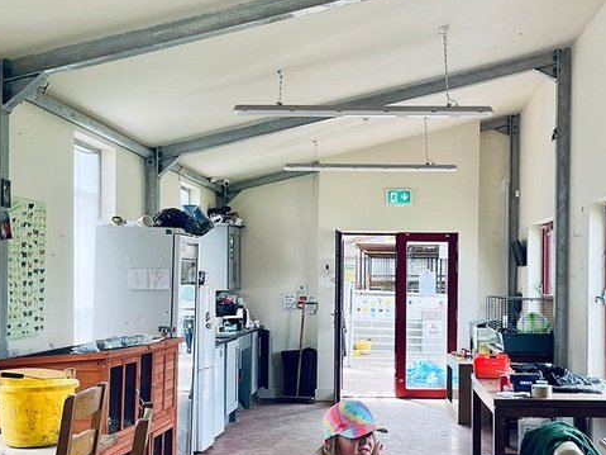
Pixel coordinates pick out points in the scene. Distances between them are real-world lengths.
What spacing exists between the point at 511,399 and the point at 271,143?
4276mm

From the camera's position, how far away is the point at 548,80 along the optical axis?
7.08m

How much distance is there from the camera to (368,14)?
4.83 meters

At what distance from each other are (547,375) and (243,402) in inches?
171

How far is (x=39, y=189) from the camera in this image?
16.4ft

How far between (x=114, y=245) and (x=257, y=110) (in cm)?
139

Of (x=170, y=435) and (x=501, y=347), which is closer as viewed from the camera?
(x=170, y=435)

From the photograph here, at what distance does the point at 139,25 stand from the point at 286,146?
4.05 m

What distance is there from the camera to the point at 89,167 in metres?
6.05

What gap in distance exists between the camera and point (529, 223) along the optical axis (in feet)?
26.3

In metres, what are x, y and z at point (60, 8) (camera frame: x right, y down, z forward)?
(-1.15, -1.04, 3.93)

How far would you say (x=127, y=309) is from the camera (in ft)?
18.2

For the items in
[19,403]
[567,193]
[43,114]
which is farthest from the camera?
[567,193]

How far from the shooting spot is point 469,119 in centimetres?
896

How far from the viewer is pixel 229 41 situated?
4806mm

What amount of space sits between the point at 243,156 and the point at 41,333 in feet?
12.2

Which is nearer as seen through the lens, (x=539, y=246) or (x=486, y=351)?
(x=486, y=351)

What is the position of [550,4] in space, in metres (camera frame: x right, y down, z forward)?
(1.72, -1.53, 5.28)

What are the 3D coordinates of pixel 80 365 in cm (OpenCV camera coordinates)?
(-119, 75, 421)

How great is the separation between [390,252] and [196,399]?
262 inches

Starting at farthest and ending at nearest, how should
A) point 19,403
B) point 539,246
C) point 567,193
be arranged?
1. point 539,246
2. point 567,193
3. point 19,403

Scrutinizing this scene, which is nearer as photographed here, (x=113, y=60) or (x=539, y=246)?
(x=113, y=60)

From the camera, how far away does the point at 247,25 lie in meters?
4.22
